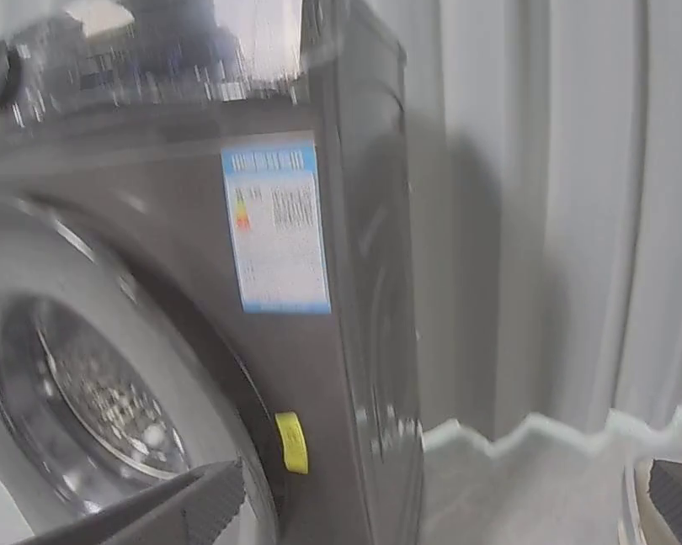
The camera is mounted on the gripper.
Q1. What's the camera's distance to the spot at column 61, row 41 (cm)?
A1. ~30.0 cm

Q2. The spot at column 364, row 395 — depth (cm)?
A2. ~36.0 cm

Q3. At what distance from the camera does the spot at column 186, row 17 appear (cm)?
A3. ~26.6 cm

Q4. How far is the spot at column 114, row 235 from where the picture was taken (cm)?
A4. ~34.1 cm

Q5. how about the spot at column 511, row 288, is it farther than 47 cm from the camera
Answer yes or no.
A5. yes

